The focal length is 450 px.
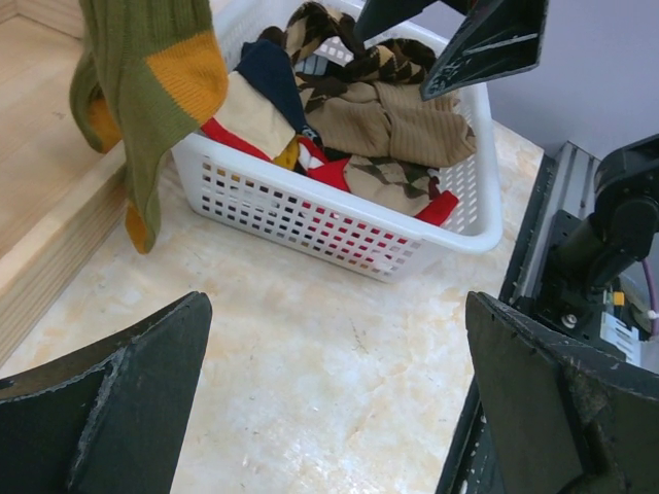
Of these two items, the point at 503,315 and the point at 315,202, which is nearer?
the point at 503,315

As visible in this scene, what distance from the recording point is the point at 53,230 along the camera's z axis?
10.32 inches

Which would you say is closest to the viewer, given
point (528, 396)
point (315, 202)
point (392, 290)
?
point (528, 396)

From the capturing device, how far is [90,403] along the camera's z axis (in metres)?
0.080

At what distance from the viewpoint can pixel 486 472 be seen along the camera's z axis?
0.305 m

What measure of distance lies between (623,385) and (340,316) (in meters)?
0.286

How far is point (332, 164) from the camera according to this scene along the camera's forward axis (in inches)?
15.42

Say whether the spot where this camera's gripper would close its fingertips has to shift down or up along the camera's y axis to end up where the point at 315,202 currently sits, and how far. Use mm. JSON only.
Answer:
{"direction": "up", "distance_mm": 47}

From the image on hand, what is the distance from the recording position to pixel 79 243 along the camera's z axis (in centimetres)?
29.5

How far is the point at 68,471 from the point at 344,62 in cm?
53.9

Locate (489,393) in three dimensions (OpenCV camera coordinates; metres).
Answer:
(0.045, 0.041, 0.124)

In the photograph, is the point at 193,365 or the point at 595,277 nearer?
the point at 193,365

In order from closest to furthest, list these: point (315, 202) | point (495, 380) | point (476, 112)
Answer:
1. point (495, 380)
2. point (315, 202)
3. point (476, 112)

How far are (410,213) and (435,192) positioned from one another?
0.129 feet

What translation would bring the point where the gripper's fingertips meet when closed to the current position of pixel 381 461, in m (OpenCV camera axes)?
(0.032, 0.121, 0.140)

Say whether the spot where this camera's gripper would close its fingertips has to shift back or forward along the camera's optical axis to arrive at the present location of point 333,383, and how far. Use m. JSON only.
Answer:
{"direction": "forward", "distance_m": 0.165}

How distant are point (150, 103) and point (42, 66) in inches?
11.41

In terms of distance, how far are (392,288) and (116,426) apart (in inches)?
12.43

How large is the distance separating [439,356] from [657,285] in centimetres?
34.8

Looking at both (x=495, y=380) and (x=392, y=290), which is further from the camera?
(x=392, y=290)

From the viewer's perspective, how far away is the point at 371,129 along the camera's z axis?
15.30 inches

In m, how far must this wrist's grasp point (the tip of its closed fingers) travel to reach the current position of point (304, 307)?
0.201

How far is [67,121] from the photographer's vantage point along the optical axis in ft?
1.266

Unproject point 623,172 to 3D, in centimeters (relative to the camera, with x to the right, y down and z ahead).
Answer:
(25.5, -6.5, 37.9)

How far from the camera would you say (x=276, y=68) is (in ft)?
1.302

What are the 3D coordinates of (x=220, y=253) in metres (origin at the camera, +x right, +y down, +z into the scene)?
(-0.086, 0.005, 0.355)

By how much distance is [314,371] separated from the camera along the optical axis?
1.035 ft
